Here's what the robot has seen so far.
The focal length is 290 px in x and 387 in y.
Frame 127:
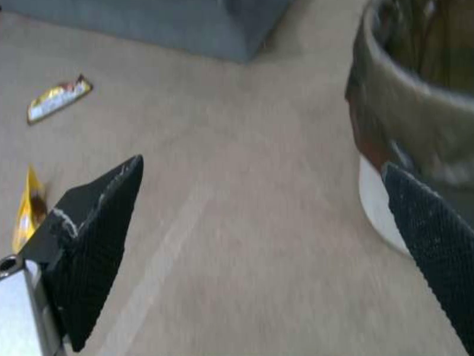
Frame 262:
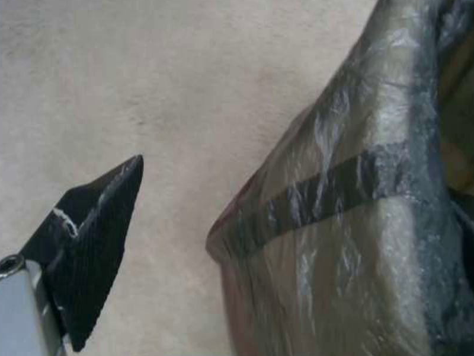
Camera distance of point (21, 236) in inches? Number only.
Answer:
10.3
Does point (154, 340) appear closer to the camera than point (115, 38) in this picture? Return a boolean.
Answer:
True
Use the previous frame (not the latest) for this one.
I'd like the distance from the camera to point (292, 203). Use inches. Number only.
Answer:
22.5
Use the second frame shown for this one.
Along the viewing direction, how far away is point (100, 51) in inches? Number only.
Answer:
12.6
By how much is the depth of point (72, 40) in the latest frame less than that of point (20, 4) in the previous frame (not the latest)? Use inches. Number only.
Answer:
38.3
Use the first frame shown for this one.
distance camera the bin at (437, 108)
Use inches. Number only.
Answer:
11.7
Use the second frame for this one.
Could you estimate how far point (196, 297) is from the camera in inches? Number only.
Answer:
10.9
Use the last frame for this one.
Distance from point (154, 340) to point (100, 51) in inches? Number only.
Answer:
9.4
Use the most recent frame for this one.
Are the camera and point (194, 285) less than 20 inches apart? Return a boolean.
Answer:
True
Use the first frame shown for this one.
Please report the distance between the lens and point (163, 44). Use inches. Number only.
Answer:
37.7
